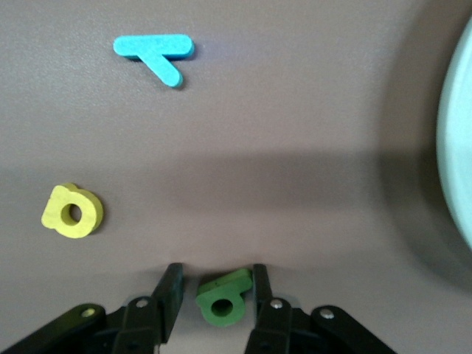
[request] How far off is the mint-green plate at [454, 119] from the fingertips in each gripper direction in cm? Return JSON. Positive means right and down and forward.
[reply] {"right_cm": 9.8, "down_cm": -8.9, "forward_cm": -4.0}
